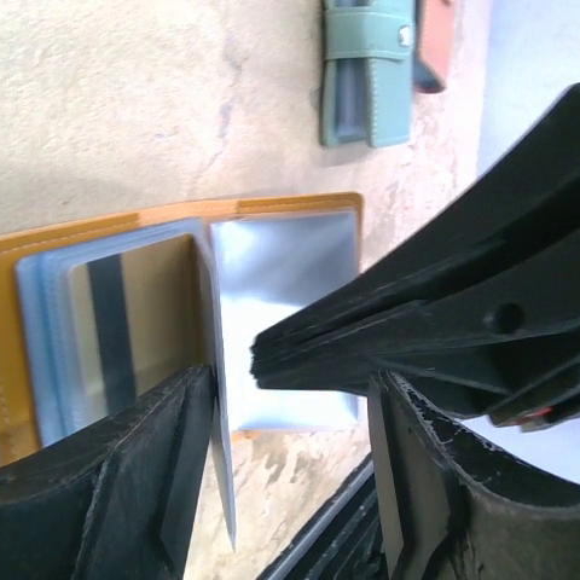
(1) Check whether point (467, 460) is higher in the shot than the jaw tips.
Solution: No.
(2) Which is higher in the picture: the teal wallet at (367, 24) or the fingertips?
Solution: The teal wallet at (367, 24).
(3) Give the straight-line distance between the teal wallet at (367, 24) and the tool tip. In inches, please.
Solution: Approximately 7.0 in.
